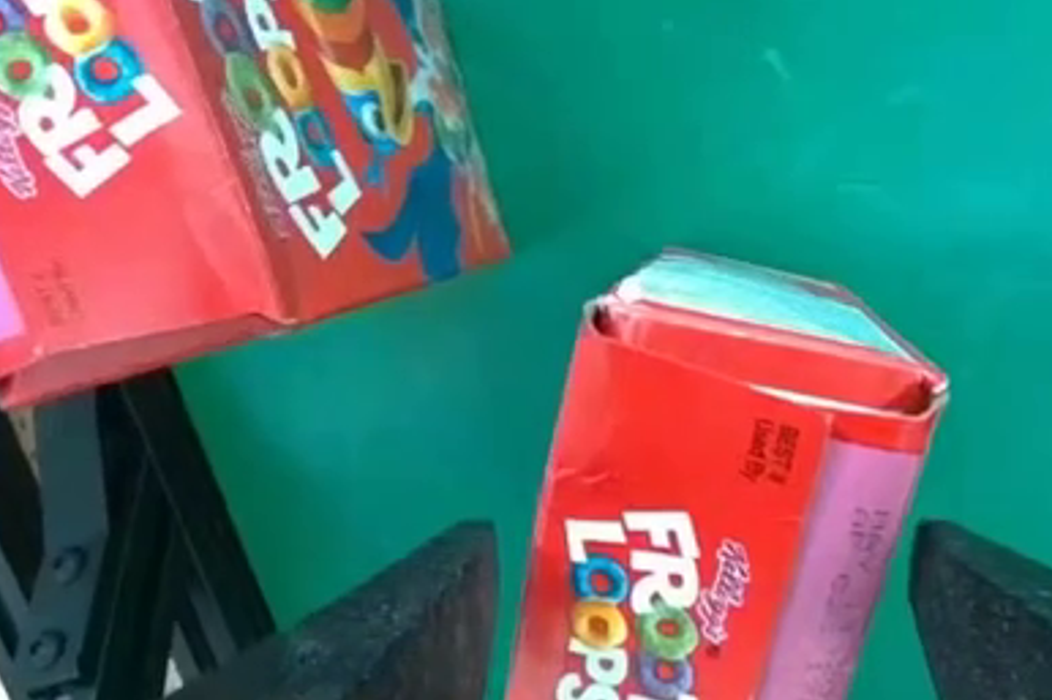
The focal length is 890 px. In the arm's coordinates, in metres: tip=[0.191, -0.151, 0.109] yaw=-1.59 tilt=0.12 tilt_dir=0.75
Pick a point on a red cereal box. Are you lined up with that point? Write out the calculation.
Red cereal box: at (756, 404)
Where the gripper would land: (708, 557)
Offset right in the picture ≈ 0.006 m
Offset up in the picture ≈ 0.022 m
Picture right, in the arm's axes = (cos(yaw), sin(yaw)) = (cos(-1.59), sin(-1.59)) = (-0.019, -1.000)
Picture up, in the arm's axes = (-sin(yaw), cos(yaw)) = (1.000, -0.019)
Move = offset right × picture right + offset up × picture up = 0.006 × (-0.019, -1.000) + 0.022 × (1.000, -0.019) = (0.022, -0.006) m
New position = tip + move = (0.191, -0.151) + (0.022, -0.006) = (0.213, -0.157) m
Distance to move = √(0.022² + (-0.006)²) = 0.023 m
Lined up (within 0.02 m)? 0.023 ≥ 0.02, so no
